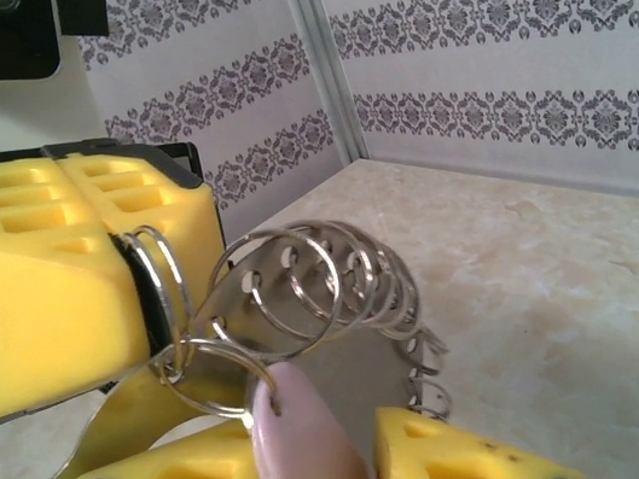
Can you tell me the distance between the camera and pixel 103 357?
7.5cm

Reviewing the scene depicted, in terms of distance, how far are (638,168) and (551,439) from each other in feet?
1.191

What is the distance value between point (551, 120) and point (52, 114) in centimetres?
58.3

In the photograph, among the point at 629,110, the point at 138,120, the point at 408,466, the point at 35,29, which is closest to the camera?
the point at 408,466

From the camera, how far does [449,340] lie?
1.411 ft

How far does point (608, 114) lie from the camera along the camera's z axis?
0.525 m

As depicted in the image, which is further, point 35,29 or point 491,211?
point 491,211

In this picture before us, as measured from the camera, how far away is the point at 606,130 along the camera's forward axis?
0.535 m

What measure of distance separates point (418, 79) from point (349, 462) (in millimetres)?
713

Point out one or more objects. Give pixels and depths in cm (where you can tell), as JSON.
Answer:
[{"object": "holed metal strip", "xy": [366, 361]}, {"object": "keyring", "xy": [305, 275]}, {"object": "bench", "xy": [570, 258], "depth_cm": 46.5}]

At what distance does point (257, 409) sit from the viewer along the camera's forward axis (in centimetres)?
6.9

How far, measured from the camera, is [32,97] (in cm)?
13.6

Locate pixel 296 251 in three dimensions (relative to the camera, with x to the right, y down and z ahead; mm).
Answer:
(-4, 2, 88)

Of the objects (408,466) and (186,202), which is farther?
(186,202)

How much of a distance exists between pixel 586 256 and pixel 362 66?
487mm

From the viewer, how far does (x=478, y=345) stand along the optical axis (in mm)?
414

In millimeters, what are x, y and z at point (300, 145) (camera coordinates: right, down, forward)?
(-34, -168, 856)

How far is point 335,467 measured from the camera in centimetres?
7.0
